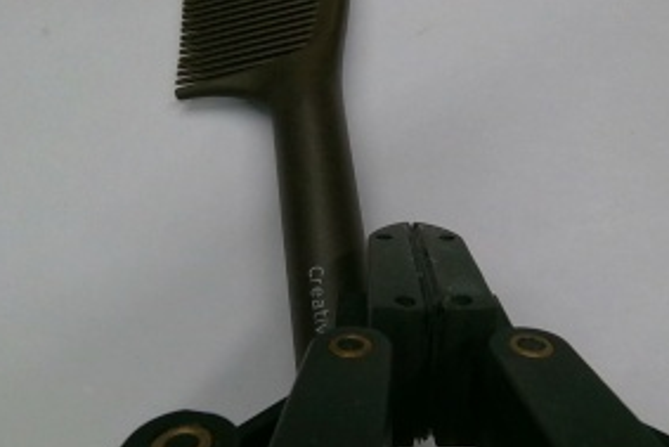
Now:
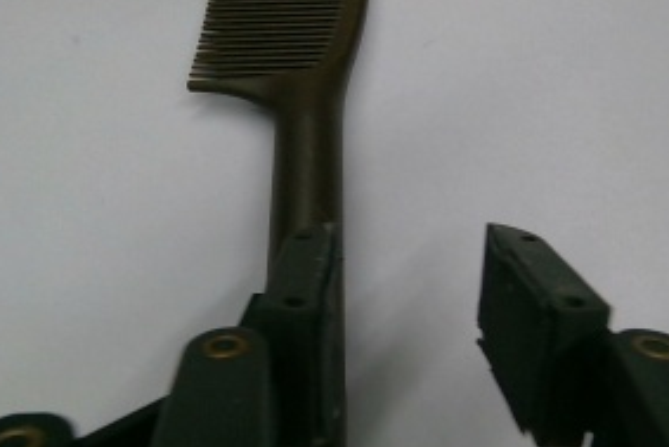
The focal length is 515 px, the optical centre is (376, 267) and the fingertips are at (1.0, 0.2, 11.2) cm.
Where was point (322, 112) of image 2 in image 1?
[321, 97]
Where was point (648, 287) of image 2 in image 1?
[663, 298]
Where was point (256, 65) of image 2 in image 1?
[241, 58]
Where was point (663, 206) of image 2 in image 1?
out of view
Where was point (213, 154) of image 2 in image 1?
[211, 155]
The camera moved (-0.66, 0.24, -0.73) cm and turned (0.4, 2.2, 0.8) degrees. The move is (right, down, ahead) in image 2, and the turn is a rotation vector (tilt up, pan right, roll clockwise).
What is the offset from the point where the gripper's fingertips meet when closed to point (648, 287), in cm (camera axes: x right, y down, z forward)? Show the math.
Same point in image 1: (663, 298)
Lens distortion: small
With the camera's turn undone = (663, 298) rotated by (-0.4, -2.2, -0.8) degrees = (638, 297)
Disparity in x = 638 − 648 = -10 px
Pixels from centre = 638 − 376 = 262 px
Depth = (focal length × move right − pixels from centre × move ahead) ÷ disparity = (515 × (-0.66) − 262 × (-0.73)) ÷ (-10) = (-339.9 − (-191.26)) ÷ (-10) = -148.64 ÷ (-10) = 14.9 cm
Right of the camera = (x − centre x) × depth ÷ focal length = (648 − 376) × 14.9 ÷ 515 = 7.9 cm
Down from the camera = (y − centre y) × depth ÷ focal length = (287 − 267) × 14.9 ÷ 515 = 0.6 cm
Offset = (right, down, depth) − fingertips = (7.9, 0.6, 14.9) − (1.0, 0.2, 11.2) = (6.9, 0.4, 3.7) cm
If I closed now, would that point be between the fingertips? no
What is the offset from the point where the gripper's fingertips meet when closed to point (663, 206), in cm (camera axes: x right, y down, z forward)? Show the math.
Same point in image 1: out of view, so can't triangulate
Depth by eye ≈ 15.1 cm
Right of the camera = (x − centre x) × depth ÷ focal length = (663 − 376) × 15.1 ÷ 515 = 8.4 cm
Down from the camera = (y − centre y) × depth ÷ focal length = (206 − 267) × 15.1 ÷ 515 = -1.8 cm
Offset = (right, down, depth) − fingertips = (8.4, -1.8, 15.1) − (1.0, 0.2, 11.2) = (7.4, -2.0, 3.9) cm
If I closed now, would that point be between the fingertips? no
